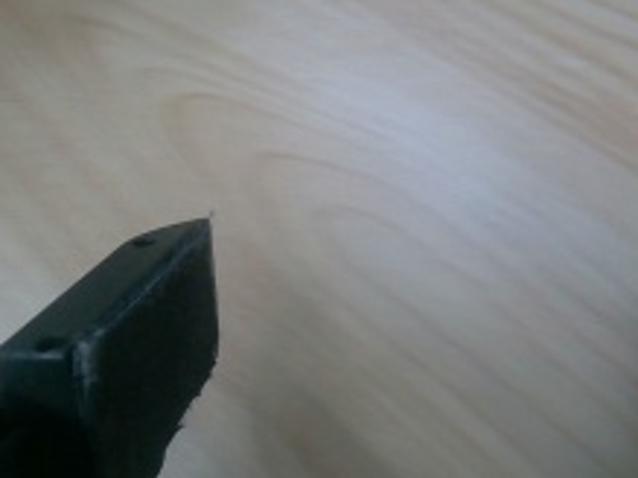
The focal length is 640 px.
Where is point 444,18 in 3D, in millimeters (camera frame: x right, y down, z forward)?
(32, -56, 157)

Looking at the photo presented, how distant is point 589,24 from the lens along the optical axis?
0.480 ft

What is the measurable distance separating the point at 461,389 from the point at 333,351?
0.085ft

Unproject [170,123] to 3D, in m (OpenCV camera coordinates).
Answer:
(-0.036, -0.028, 0.162)

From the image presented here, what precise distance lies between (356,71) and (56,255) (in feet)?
0.267

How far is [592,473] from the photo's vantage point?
10.3 centimetres

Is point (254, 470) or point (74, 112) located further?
point (74, 112)

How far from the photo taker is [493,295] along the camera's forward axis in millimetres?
122

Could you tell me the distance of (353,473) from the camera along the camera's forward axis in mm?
114

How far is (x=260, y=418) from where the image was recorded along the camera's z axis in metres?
0.123

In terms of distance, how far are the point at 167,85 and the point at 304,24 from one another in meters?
0.039

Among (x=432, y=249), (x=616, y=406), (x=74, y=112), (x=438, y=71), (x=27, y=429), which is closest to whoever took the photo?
(x=27, y=429)

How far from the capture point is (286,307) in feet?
0.432

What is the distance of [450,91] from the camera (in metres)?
0.147

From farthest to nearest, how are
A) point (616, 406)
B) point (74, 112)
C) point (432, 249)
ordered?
point (74, 112), point (432, 249), point (616, 406)

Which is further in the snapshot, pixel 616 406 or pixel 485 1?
pixel 485 1

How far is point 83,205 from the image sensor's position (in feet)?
0.513

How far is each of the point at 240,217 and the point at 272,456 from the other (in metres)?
0.052

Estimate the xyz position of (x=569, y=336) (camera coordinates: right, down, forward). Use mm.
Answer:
(47, 18, 114)

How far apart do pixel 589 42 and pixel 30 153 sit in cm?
14.0

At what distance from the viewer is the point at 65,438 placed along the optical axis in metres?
0.069

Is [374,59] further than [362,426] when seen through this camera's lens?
Yes
